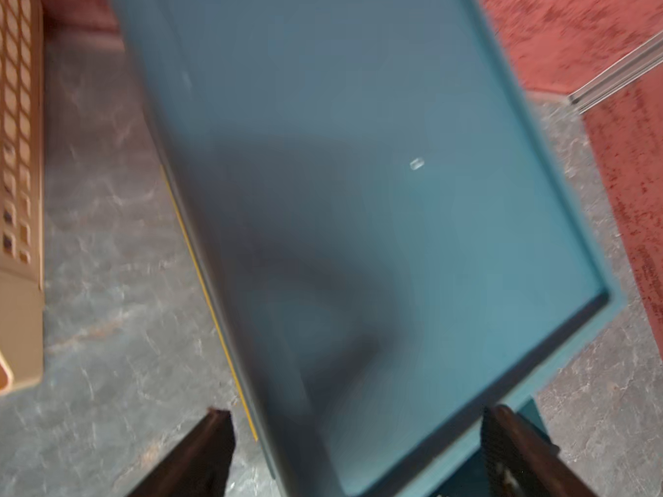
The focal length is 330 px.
(1) In this picture, how far from the camera is the spot at pixel (110, 434) in inches?
Solution: 10.8 inches
(2) Find the real distance, not the image one, between the spot at pixel (450, 284) and the spot at pixel (58, 469). (Unit: inches)
Solution: 12.1 inches
(3) Which is the far one, the spot at pixel (436, 298) or the spot at pixel (629, 80)?
Solution: the spot at pixel (629, 80)
(4) How far back from the lens is the spot at pixel (450, 284) in inches?
Solution: 5.3 inches
